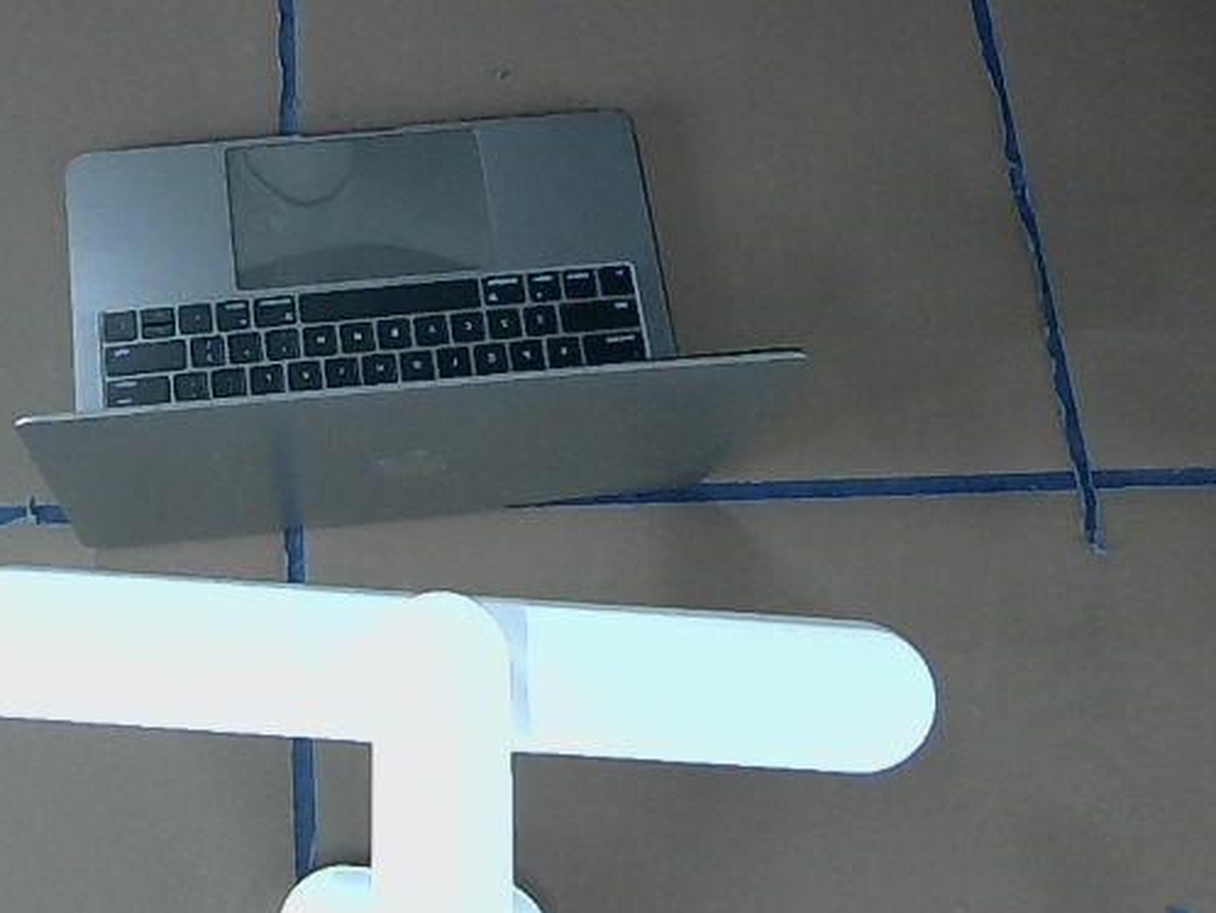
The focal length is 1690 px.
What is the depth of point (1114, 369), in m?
0.886
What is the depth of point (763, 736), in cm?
46.2
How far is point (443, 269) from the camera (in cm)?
88.2
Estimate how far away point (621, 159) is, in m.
0.917
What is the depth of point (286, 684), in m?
0.468
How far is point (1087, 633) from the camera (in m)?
0.826
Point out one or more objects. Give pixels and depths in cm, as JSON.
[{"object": "grey open laptop", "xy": [208, 364], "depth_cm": 85.2}]
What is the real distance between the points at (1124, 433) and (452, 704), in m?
0.550
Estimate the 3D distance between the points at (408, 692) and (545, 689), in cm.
3.8
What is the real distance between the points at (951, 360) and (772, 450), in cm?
11.1
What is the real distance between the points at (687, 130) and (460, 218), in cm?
14.2
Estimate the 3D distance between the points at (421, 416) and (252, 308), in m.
0.242
